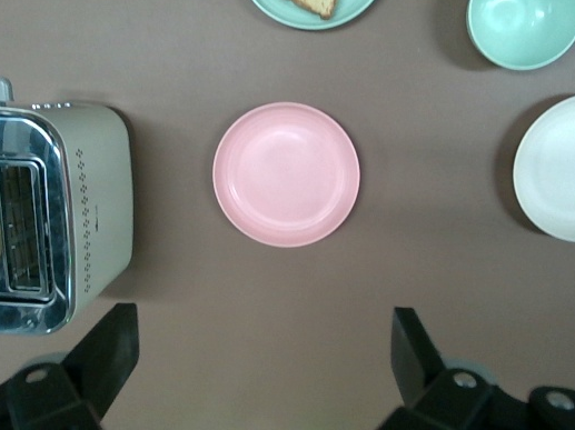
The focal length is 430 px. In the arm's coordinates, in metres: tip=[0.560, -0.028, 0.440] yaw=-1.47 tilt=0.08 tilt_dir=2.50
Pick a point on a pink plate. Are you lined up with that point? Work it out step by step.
Pink plate: pixel (285, 168)
Going straight down, the gripper lands at: (303, 166)
Error right in the image: about -0.025 m
Error up in the image: about -0.002 m
Image right, in the arm's axes = (cos(yaw), sin(yaw)) = (cos(-1.47), sin(-1.47)) = (0.101, -0.995)
Image up, in the arm's axes = (-sin(yaw), cos(yaw)) = (0.995, 0.101)
Move = error right * image right + error up * image up = -0.025 * (0.101, -0.995) + (-0.002) * (0.995, 0.101) = (-0.005, 0.025) m
Goal = tip + move = (0.560, -0.028) + (-0.005, 0.025) = (0.555, -0.003) m
Length of the move = sqrt((-0.005)^2 + 0.025^2) = 0.025 m
Lined up (within 0.02 m)? 0.025 >= 0.02, so no
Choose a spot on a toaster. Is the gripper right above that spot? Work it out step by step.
Toaster: pixel (50, 162)
Going straight down, the gripper lands at: (303, 166)
Error right in the image: about -0.251 m
Error up in the image: about 0.030 m
Image right, in the arm's axes = (cos(yaw), sin(yaw)) = (cos(-1.47), sin(-1.47)) = (0.101, -0.995)
Image up, in the arm's axes = (-sin(yaw), cos(yaw)) = (0.995, 0.101)
Move = error right * image right + error up * image up = -0.251 * (0.101, -0.995) + 0.030 * (0.995, 0.101) = (0.004, 0.253) m
Goal = tip + move = (0.560, -0.028) + (0.004, 0.253) = (0.564, 0.225) m
Length of the move = sqrt(0.004^2 + 0.253^2) = 0.253 m
Lined up (within 0.02 m)? 0.253 >= 0.02, so no
